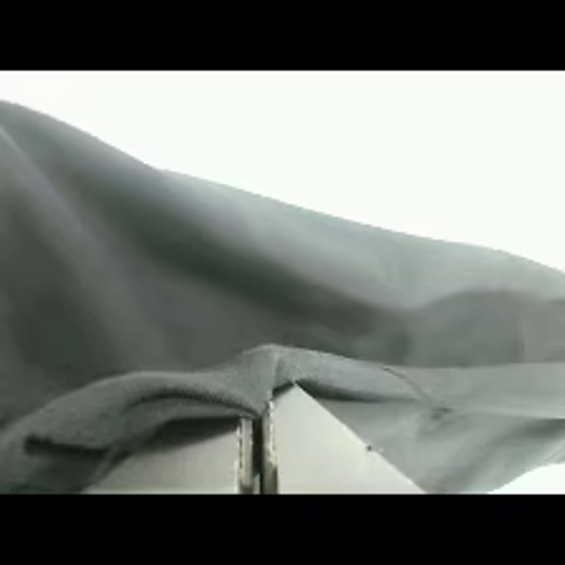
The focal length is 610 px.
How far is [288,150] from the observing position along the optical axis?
243 mm

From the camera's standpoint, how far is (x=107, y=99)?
0.19 m

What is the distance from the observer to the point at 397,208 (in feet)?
0.98

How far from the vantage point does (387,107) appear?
273 mm

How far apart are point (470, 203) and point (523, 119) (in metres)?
0.06

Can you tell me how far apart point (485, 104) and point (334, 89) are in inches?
4.53

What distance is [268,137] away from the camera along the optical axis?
0.23 m

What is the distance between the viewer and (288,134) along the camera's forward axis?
0.24 m

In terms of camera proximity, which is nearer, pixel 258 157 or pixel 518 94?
pixel 258 157

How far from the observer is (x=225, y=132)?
22.1 centimetres

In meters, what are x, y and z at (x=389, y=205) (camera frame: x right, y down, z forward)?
(0.061, -0.042, 0.294)

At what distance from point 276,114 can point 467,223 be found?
0.16 m

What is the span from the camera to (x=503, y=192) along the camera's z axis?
1.170ft

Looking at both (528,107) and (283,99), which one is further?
(528,107)

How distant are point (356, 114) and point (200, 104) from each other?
0.08 metres

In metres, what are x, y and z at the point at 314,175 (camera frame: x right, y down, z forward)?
(0.021, -0.049, 0.256)

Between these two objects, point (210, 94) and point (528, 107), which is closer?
point (210, 94)

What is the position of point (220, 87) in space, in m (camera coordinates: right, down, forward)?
(-0.015, -0.073, 0.214)

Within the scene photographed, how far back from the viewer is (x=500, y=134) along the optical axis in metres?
0.34

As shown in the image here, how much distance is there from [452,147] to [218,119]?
0.490ft

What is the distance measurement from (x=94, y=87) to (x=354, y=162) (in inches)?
4.92
